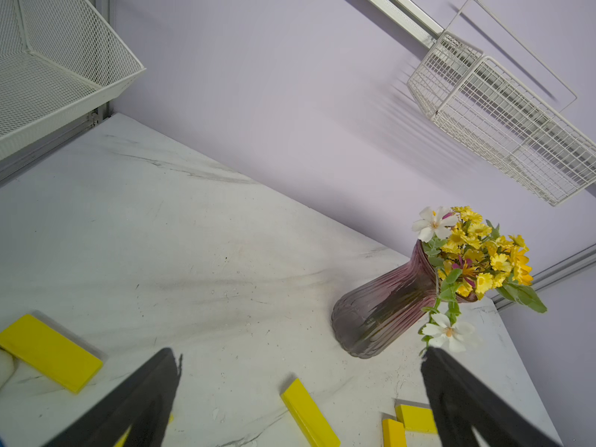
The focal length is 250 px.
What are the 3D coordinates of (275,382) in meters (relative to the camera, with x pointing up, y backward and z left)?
(-0.208, -0.354, 0.030)

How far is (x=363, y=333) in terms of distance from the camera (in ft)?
1.34

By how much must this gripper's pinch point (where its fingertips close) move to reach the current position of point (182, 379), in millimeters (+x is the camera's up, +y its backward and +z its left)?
(-126, -211, 141)

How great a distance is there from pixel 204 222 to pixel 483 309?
82.3 centimetres

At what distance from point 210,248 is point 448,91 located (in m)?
0.49

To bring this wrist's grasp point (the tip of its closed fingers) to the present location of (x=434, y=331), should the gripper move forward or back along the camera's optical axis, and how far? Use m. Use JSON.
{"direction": "forward", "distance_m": 0.140}

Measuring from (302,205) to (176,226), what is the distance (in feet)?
0.98

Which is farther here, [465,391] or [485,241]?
[485,241]

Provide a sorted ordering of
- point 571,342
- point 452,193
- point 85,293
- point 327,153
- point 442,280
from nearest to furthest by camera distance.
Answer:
point 442,280, point 85,293, point 327,153, point 452,193, point 571,342

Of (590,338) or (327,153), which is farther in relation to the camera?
(590,338)

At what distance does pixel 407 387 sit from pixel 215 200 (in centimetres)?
48.6

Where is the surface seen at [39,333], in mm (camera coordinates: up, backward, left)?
(-106, -267, 266)

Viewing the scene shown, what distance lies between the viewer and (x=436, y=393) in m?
0.09

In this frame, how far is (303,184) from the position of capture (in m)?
0.61

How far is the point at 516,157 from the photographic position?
488 millimetres

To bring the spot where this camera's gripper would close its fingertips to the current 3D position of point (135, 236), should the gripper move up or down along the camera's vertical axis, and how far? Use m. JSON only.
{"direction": "up", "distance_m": 0.031}

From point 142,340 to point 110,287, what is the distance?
0.08 m

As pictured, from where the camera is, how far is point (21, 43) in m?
0.31

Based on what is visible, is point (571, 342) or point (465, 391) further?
point (571, 342)

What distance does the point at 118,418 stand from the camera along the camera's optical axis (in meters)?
0.07

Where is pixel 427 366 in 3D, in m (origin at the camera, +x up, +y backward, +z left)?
(-0.051, -0.094, -0.049)

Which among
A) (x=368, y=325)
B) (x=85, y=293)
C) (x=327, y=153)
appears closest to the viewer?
(x=85, y=293)

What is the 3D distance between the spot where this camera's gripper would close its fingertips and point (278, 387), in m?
0.30

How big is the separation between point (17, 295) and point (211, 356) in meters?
0.22

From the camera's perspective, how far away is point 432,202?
61.8 centimetres

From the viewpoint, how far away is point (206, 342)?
34.3cm

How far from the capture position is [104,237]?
36.4 centimetres
